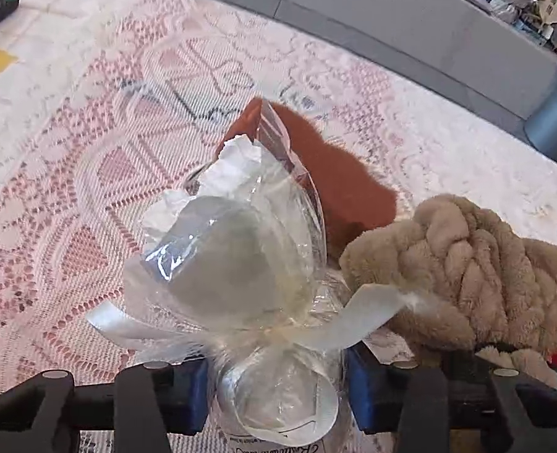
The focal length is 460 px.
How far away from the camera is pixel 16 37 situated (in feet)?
1.094

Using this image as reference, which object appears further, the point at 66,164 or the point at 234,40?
the point at 234,40

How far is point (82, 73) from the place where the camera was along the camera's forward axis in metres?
0.333

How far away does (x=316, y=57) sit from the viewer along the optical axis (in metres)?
0.467

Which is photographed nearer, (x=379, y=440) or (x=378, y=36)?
(x=379, y=440)

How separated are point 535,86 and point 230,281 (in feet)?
6.103

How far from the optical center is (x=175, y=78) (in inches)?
14.31

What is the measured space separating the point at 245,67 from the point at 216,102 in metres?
0.064

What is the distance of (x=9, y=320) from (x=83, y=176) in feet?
0.356

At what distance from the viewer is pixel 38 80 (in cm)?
31.2

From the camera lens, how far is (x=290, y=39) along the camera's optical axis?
47.5 centimetres

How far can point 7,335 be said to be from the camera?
0.195 meters

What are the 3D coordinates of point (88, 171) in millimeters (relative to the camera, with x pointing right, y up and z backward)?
(-122, 36, -279)

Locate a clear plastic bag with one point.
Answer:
(243, 269)

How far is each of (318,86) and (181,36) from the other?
0.138 meters

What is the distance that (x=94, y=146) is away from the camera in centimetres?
29.2

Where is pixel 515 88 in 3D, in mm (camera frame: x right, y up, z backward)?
(932, 551, -1597)
